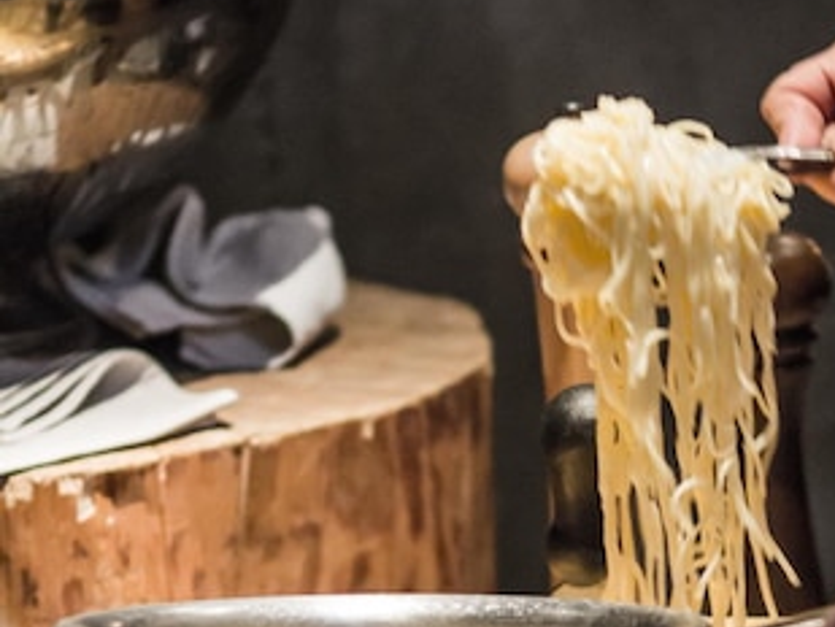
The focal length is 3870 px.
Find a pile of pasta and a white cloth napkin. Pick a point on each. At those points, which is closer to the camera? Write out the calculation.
Pile of pasta: at (679, 417), depth ≈ 184.7 cm
White cloth napkin: at (209, 279), depth ≈ 241.6 cm
Compare the depths: 184.7 < 241.6
Closer to the camera: pile of pasta
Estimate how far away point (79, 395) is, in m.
2.181
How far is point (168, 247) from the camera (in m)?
2.428
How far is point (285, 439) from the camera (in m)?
2.167
